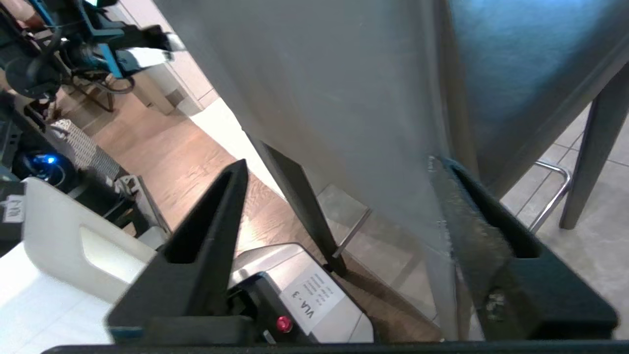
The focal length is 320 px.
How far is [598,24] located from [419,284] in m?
0.62

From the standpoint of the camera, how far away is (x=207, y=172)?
53.74 inches

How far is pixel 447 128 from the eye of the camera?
17.4 cm

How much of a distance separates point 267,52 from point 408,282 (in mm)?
708

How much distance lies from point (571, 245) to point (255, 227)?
2.848 ft

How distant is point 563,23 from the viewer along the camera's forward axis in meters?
0.32

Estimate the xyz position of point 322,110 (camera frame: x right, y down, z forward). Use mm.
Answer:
(4, -51, 240)

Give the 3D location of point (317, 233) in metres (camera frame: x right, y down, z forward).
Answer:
(0.002, 0.126, 0.724)

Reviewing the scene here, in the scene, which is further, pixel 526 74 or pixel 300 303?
pixel 300 303

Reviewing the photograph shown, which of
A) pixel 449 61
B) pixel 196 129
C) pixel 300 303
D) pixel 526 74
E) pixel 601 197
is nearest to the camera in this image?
pixel 449 61

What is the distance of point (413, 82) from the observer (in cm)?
15.6

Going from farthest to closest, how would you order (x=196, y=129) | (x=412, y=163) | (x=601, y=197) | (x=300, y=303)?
(x=196, y=129) > (x=601, y=197) > (x=300, y=303) > (x=412, y=163)

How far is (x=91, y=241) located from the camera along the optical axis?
281mm

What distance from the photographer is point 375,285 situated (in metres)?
0.81

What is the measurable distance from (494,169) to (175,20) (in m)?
0.34

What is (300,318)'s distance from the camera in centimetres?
53.7

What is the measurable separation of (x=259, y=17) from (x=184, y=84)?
64.32 inches

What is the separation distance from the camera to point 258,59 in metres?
0.25

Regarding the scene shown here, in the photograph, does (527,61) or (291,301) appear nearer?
(527,61)

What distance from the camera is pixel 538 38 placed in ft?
1.05

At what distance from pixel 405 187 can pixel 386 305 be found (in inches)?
24.64

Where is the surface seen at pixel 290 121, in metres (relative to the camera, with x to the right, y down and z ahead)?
(-0.025, -0.054, 0.301)

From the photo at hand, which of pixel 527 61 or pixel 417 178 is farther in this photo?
pixel 527 61
